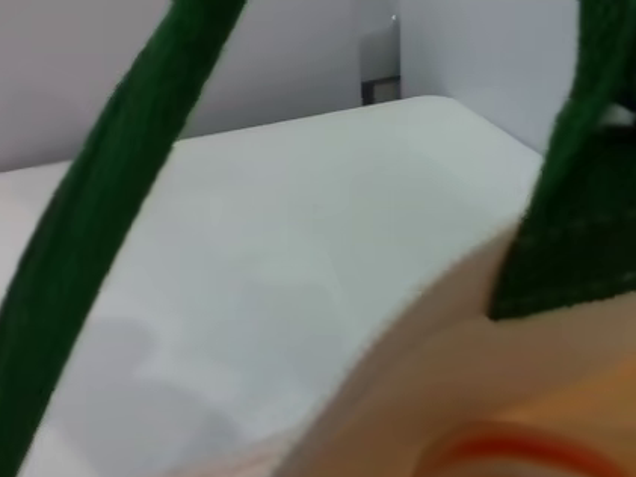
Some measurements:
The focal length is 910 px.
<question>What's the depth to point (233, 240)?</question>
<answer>23.3 in</answer>
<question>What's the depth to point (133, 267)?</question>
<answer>22.3 in</answer>
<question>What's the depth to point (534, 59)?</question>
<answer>26.0 in</answer>
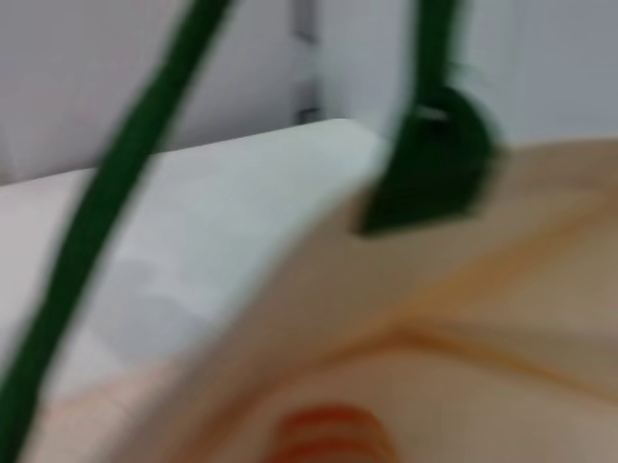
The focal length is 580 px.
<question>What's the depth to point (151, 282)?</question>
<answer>19.1 in</answer>
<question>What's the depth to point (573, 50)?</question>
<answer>18.1 in</answer>
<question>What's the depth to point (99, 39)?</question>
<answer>25.7 in</answer>
